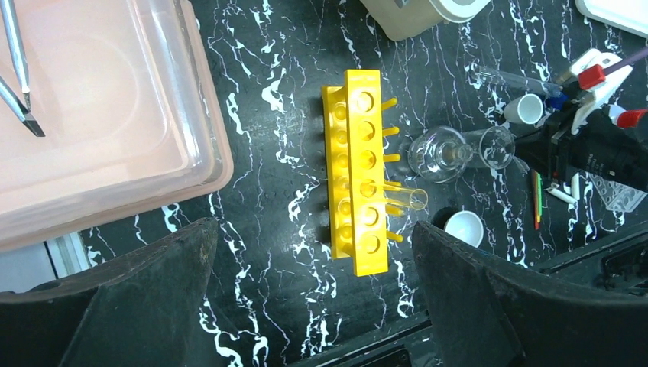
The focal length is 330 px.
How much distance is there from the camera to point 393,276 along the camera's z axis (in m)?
0.486

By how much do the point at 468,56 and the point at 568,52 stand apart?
0.202m

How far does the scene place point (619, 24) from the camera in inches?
22.08

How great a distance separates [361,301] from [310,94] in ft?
0.979

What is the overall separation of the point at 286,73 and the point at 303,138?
0.087m

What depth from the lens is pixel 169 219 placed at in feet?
1.317

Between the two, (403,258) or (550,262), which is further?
(550,262)

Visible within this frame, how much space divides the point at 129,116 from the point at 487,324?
389 mm

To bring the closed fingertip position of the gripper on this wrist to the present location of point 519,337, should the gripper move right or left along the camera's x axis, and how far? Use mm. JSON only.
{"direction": "right", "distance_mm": 46}

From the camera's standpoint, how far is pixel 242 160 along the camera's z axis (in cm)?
42.1

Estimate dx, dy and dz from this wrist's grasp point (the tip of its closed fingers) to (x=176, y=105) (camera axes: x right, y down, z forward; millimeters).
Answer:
(-145, -103, 195)

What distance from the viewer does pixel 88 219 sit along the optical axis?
10.69 inches

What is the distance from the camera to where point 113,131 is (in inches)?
14.01

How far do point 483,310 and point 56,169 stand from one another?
1.346 feet

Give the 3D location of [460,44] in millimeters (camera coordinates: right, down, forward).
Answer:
(214, -214, 494)

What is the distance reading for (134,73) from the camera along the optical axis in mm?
357

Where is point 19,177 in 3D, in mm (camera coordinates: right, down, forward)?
(-305, -9, 333)

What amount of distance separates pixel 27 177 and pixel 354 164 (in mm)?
340

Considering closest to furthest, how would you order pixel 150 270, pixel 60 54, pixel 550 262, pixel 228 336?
pixel 150 270
pixel 60 54
pixel 228 336
pixel 550 262

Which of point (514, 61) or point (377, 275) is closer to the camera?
point (377, 275)

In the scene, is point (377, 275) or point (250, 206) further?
point (377, 275)

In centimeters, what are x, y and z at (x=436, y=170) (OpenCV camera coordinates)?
(15.9, -2.1, 44.1)

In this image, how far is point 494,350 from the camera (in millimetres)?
81

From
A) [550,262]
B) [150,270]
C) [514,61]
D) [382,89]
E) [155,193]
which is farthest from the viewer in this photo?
[550,262]

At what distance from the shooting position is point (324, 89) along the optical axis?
16.88 inches

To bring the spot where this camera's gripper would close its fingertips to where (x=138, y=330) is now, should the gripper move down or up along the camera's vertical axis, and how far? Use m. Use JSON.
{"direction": "down", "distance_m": 0.020}

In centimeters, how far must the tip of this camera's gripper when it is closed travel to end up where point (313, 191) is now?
29.8
